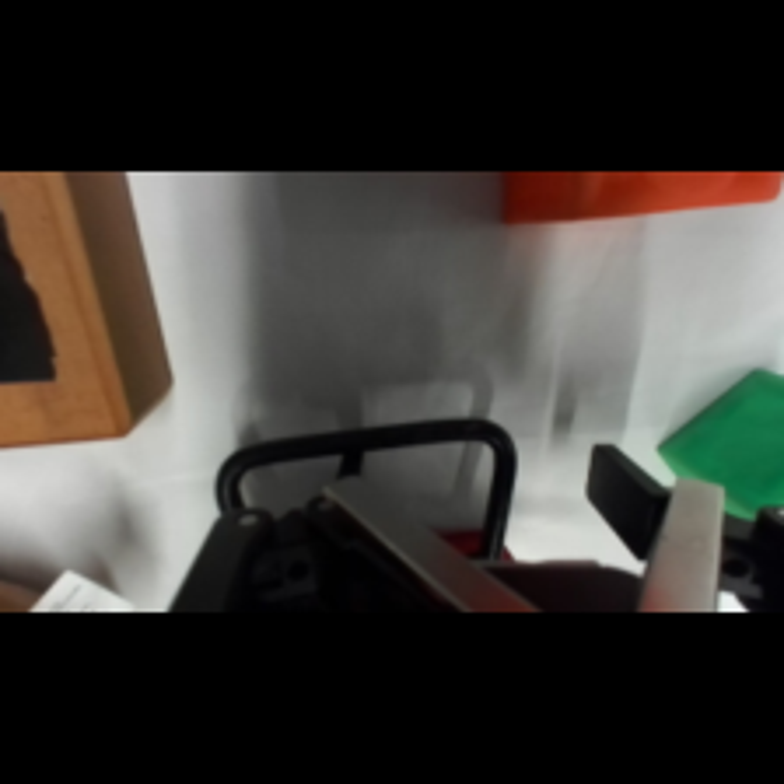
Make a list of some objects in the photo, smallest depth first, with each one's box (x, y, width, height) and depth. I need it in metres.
1. brown cardboard box: [0, 172, 172, 276]; 0.118 m
2. black wire handle: [217, 420, 301, 140]; 0.151 m
3. green object: [658, 371, 126, 151]; 0.171 m

